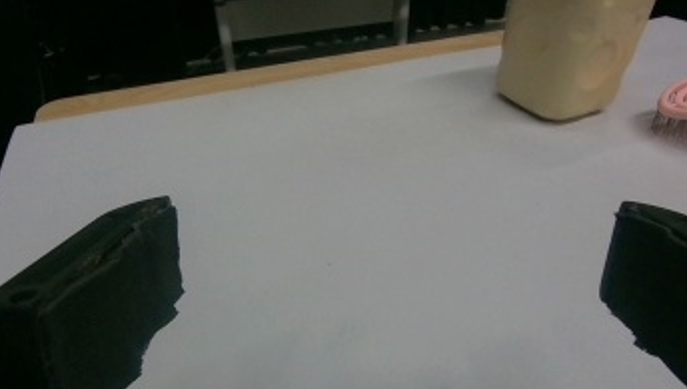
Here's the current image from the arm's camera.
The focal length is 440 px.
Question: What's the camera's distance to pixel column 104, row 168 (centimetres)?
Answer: 31.2 cm.

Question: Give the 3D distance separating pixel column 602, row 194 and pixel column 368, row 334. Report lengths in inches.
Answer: 7.5 in.

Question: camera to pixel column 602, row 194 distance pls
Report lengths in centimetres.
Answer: 28.3 cm.

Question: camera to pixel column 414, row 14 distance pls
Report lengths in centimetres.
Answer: 235.7 cm.

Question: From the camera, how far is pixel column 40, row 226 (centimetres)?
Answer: 26.2 cm.

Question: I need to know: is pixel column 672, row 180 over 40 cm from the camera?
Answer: No.

